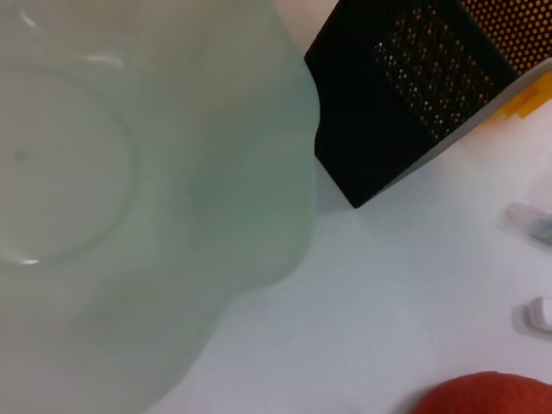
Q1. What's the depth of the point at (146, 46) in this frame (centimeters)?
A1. Roughly 24.2 cm.

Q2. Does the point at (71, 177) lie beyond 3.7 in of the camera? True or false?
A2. True.

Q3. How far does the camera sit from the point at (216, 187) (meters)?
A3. Roughly 0.235 m.

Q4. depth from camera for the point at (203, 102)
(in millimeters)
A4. Roughly 241 mm.

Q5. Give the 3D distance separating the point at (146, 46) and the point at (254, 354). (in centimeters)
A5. Roughly 14.6 cm.

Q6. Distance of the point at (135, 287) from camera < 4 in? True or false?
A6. False.

